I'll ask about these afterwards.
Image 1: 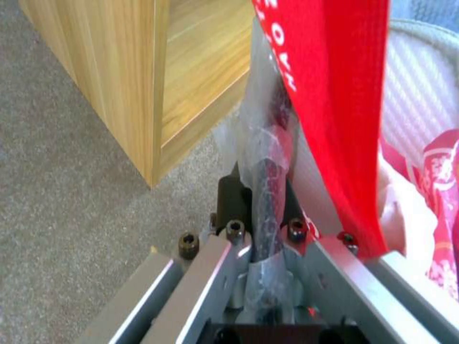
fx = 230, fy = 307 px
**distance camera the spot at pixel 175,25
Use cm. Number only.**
48.1

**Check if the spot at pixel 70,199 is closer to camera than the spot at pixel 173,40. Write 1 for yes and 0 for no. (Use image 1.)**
1

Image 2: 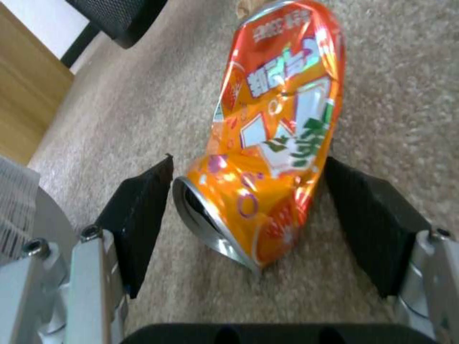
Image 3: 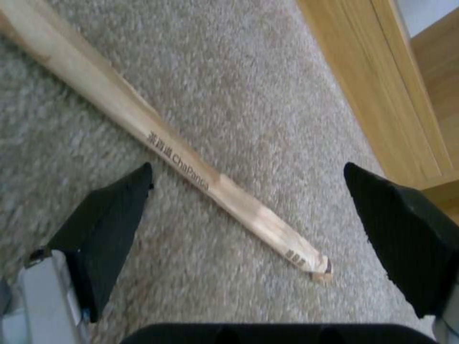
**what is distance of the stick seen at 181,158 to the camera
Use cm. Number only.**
11.4

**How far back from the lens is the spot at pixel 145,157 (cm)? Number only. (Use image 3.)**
11.6

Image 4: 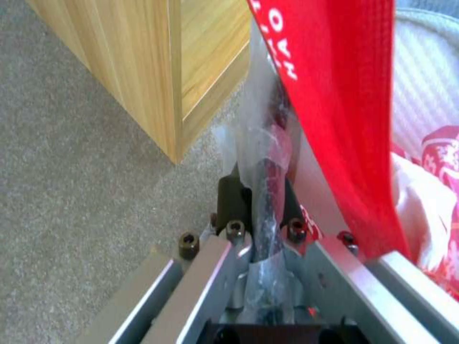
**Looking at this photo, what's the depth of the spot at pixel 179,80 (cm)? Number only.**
26.6

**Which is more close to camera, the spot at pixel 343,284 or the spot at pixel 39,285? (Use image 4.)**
spot at pixel 343,284

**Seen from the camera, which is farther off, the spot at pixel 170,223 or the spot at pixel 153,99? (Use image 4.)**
spot at pixel 170,223

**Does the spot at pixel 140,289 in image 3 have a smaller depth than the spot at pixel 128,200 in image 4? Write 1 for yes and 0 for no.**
1

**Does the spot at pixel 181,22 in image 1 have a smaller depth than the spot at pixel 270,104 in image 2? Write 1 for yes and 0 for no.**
0

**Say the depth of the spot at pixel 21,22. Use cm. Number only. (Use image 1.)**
44.9

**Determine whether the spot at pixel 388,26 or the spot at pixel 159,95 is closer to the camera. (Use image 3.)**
spot at pixel 159,95

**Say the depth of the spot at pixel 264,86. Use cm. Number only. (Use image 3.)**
20.9

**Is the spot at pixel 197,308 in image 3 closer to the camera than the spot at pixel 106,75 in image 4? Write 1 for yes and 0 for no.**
1

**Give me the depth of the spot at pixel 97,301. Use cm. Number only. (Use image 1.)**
32.9

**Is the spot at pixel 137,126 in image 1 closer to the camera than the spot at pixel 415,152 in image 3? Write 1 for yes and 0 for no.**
1

